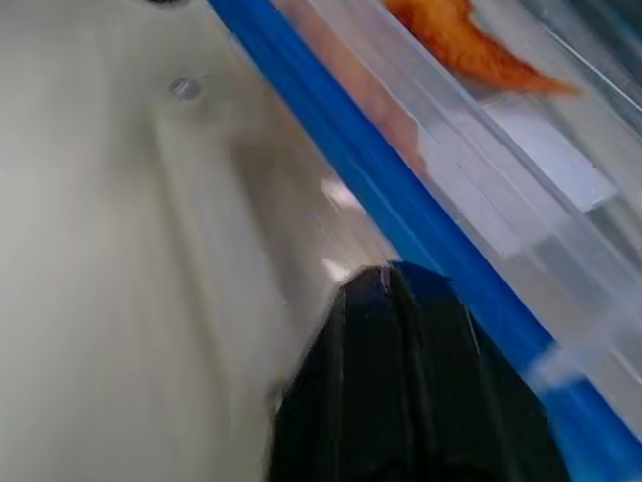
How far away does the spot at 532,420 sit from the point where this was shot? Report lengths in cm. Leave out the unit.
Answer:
6.2
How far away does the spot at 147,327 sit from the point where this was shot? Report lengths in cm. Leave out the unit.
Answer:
15.8
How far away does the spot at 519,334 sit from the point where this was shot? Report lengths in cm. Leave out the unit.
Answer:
9.8
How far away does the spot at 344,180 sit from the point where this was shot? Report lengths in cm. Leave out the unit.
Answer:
12.2
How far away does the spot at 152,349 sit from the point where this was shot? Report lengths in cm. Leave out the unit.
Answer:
15.5
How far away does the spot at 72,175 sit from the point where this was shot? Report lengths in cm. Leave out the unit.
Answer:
18.5
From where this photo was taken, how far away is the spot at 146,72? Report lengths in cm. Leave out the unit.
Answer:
21.3
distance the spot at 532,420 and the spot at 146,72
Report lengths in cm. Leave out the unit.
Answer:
19.5
